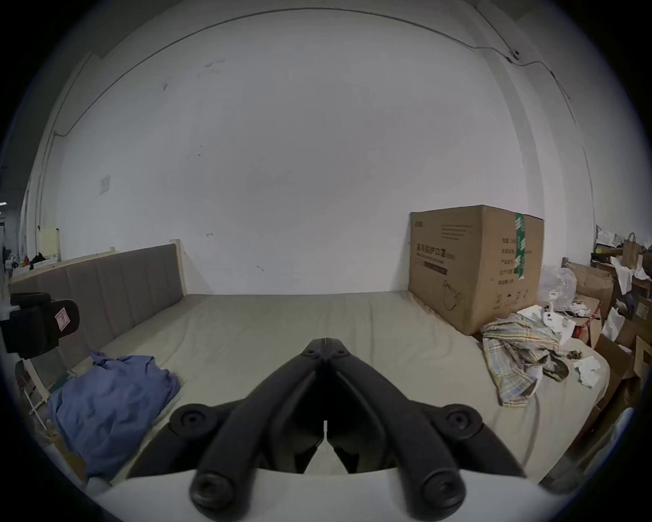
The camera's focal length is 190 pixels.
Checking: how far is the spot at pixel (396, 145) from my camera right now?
101.0 centimeters.
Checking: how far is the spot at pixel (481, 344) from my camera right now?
50.1 centimeters.
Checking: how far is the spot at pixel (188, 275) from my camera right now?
109.5 centimeters.
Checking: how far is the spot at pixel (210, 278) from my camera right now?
111.0 centimeters.
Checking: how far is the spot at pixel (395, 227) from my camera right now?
111.4 centimeters.
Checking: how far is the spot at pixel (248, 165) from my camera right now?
100.6 centimeters.
